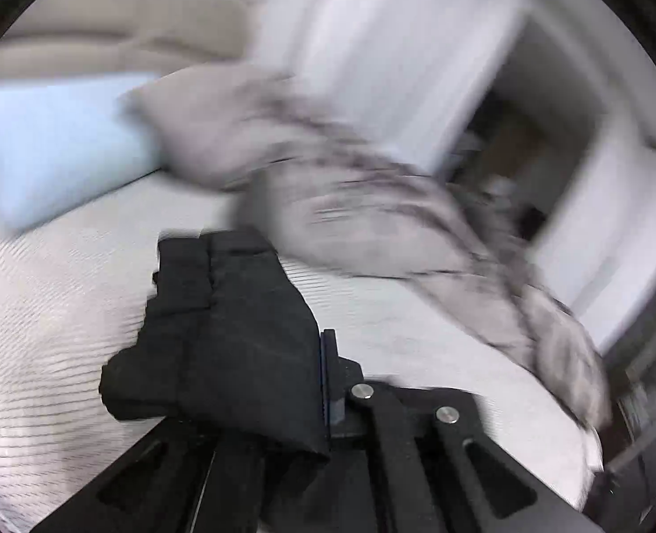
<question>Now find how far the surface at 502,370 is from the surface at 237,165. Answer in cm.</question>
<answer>87.7 centimeters</answer>
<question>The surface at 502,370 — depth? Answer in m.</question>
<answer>0.613 meters</answer>
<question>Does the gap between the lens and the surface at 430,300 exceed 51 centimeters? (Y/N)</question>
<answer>Y</answer>
